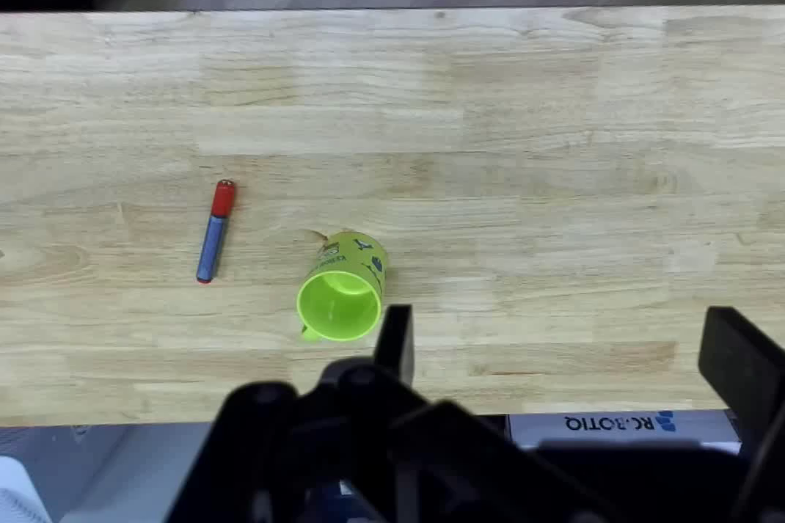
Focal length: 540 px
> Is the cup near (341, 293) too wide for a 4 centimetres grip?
Yes.
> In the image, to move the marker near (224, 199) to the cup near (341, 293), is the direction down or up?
down
